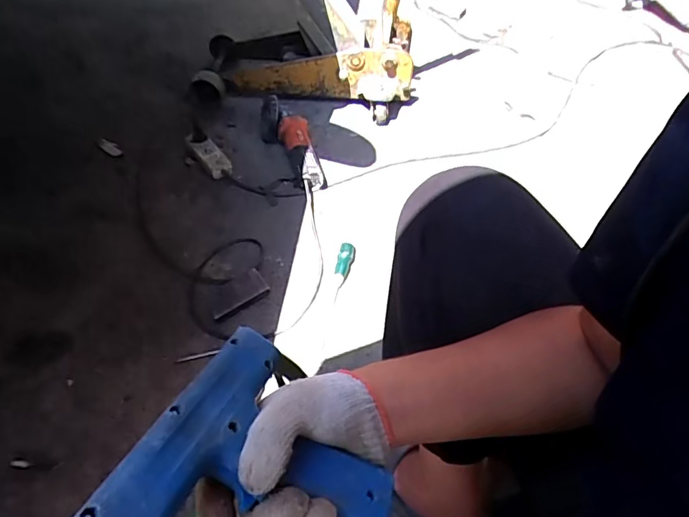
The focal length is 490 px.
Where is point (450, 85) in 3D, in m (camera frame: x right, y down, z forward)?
(0.298, -0.489, 1.373)

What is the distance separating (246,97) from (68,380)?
891 mm

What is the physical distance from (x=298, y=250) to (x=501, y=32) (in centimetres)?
105.2

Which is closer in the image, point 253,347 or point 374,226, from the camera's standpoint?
point 253,347

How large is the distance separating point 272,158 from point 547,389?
94.8cm

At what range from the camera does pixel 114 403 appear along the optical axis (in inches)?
32.25

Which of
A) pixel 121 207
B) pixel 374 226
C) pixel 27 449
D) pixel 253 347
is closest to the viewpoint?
pixel 253 347

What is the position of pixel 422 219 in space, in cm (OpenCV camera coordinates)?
(8.0, -4.0, 49.7)

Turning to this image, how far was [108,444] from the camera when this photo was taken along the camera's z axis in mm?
775

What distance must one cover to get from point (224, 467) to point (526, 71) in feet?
4.773

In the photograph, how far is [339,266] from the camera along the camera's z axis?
0.959m

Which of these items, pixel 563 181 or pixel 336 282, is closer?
pixel 336 282

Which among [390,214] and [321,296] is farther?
[390,214]

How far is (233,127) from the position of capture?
129.2 cm

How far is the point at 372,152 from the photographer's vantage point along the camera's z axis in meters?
1.210

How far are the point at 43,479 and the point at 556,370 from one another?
2.505 ft

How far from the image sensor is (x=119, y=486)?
0.789 feet

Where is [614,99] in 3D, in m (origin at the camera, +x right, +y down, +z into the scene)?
(0.769, -0.453, 1.386)

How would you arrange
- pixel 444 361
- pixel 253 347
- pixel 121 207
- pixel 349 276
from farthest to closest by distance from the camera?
1. pixel 121 207
2. pixel 349 276
3. pixel 444 361
4. pixel 253 347

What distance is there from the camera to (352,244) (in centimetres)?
101.7

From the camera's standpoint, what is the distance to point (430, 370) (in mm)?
368

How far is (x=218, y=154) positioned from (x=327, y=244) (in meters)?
0.400

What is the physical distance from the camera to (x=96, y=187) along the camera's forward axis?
3.863 feet
